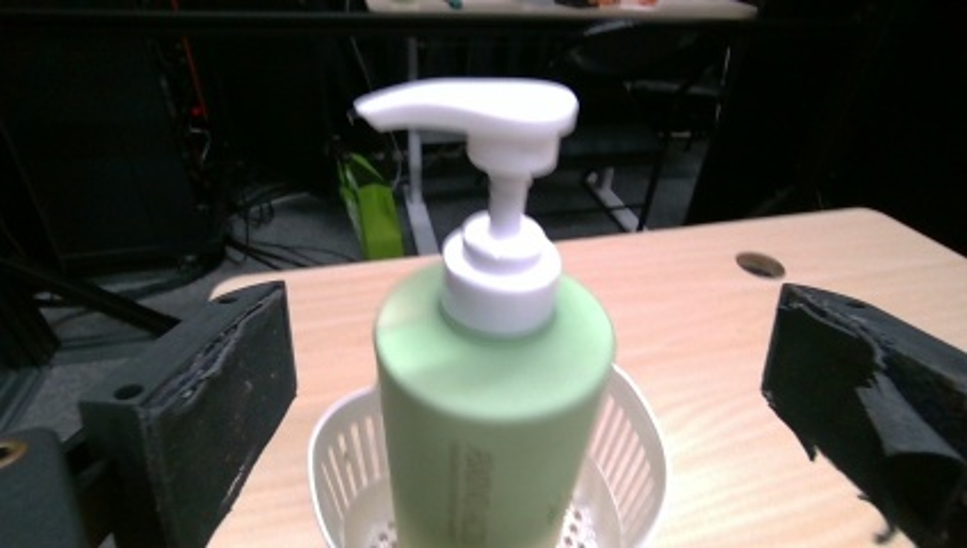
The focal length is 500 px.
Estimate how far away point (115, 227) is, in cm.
134.0
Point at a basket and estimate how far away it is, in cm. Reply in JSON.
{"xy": [612, 514], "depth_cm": 27.1}
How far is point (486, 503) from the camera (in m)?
0.15
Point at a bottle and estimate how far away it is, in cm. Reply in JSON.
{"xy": [496, 334], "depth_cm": 14.3}
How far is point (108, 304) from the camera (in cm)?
115.7
